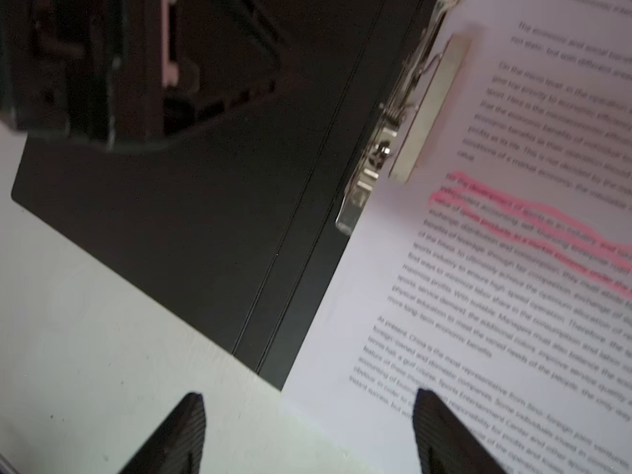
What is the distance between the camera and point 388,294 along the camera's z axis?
19.1cm

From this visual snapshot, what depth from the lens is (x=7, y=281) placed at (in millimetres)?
277

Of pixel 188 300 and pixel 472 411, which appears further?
pixel 188 300

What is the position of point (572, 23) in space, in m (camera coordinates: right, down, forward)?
(0.126, -0.099, 0.161)

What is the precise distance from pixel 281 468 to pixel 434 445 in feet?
0.560

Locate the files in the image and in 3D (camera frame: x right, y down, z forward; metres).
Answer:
[586, 388], at (0.134, 0.070, 0.168)

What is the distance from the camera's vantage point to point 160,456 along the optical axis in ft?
0.229

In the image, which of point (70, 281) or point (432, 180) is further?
point (70, 281)

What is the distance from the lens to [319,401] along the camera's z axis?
206 mm

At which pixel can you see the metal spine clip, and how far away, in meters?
(401, 111), 0.183 meters

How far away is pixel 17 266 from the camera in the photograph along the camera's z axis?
0.896ft

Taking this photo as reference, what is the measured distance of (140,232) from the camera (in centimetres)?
23.5

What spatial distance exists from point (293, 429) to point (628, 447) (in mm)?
174

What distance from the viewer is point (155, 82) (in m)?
0.095

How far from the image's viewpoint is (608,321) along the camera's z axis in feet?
0.540

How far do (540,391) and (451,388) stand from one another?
0.141 ft

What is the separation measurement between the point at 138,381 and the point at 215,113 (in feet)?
0.694

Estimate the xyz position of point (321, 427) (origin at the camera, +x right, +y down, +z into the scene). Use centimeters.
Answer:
(0.3, 11.1, 20.7)

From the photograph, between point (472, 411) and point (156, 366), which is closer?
point (472, 411)
